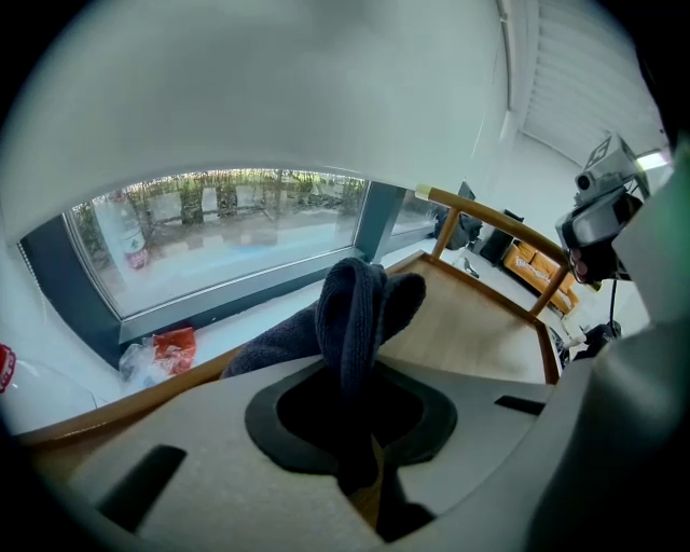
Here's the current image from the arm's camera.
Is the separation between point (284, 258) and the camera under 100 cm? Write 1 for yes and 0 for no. 1
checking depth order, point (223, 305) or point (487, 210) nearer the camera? point (487, 210)
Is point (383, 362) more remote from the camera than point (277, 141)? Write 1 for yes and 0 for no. 0
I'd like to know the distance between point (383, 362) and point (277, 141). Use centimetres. 28.1
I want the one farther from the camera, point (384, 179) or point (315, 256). point (315, 256)
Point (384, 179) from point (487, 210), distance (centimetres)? 25.4
